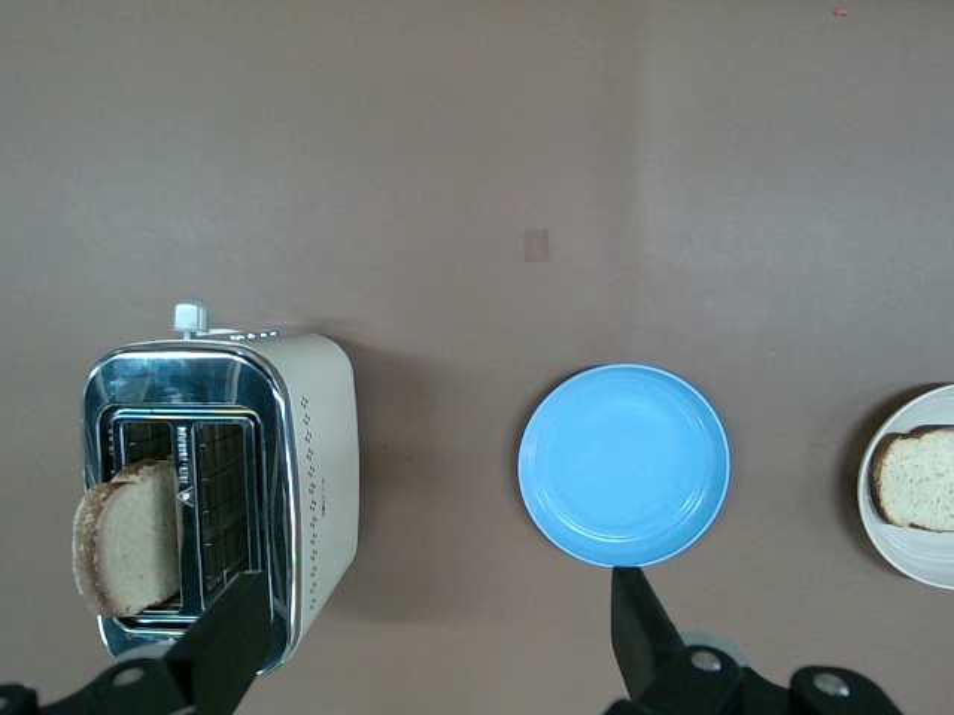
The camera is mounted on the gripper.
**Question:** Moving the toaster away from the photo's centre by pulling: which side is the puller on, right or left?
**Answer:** left

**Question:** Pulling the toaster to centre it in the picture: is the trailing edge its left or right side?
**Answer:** left

